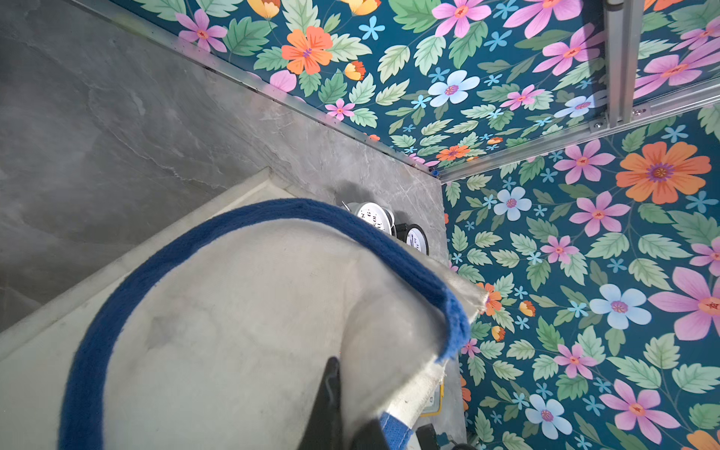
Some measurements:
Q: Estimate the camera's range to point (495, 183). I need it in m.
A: 0.716 m.
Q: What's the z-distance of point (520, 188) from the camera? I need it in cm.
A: 67.1 cm.
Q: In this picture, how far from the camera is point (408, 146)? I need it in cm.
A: 63.9 cm.
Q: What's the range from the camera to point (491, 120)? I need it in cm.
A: 56.0 cm.
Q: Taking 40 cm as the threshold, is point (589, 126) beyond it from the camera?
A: Yep.
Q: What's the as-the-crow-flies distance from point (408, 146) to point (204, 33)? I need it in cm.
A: 46.3 cm.
